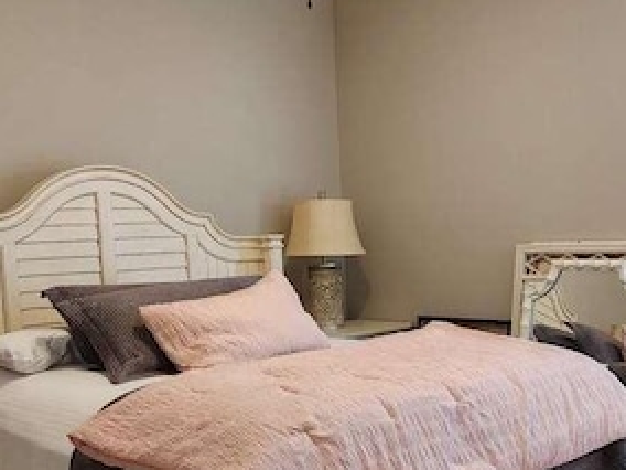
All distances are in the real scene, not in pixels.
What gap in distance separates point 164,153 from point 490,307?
180 centimetres

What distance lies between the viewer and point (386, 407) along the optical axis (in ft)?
7.40

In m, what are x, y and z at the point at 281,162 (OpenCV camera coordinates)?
(-0.17, -0.39, 4.81)

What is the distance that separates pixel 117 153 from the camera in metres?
4.16

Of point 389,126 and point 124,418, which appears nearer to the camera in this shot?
point 124,418

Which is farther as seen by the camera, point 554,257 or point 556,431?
point 554,257

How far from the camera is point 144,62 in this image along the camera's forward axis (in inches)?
168

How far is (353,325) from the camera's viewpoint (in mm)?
4769

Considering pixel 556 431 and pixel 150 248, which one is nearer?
pixel 556 431

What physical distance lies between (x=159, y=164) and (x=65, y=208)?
0.64 meters

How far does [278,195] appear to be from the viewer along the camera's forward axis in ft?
15.7

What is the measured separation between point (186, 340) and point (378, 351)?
72 cm

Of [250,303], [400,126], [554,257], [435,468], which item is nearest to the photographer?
[435,468]

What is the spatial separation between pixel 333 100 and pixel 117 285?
6.56 ft

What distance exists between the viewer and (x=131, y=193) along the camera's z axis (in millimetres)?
4010

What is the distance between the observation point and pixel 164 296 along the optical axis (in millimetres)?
3474

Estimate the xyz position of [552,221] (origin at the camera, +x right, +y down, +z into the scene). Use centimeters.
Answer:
(115, -6, 411)

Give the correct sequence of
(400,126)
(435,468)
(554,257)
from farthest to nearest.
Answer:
(400,126) → (554,257) → (435,468)

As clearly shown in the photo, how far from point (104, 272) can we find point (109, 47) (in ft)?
3.46

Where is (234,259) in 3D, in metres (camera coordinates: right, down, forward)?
(-0.38, 0.13, 4.32)

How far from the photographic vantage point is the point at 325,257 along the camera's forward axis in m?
4.63

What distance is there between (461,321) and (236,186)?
137 cm

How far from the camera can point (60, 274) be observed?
3.78 meters
